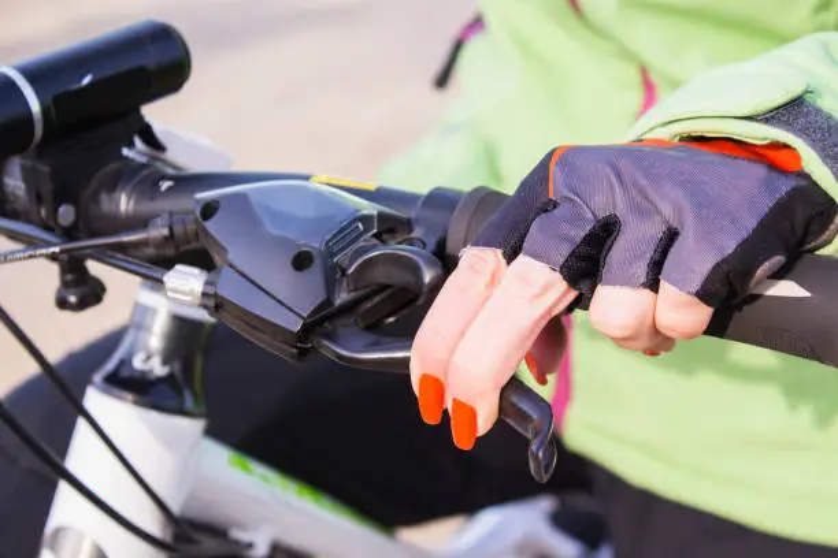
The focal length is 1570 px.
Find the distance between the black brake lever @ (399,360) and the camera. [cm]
61.4 centimeters.
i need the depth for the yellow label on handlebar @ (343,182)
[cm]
71.9 centimeters.
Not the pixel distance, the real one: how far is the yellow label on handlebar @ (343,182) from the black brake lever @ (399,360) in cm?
13.2 centimeters.
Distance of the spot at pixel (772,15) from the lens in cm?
79.7 centimeters.
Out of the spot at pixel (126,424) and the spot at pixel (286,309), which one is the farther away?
The spot at pixel (126,424).
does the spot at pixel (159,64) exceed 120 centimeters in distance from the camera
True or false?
False.
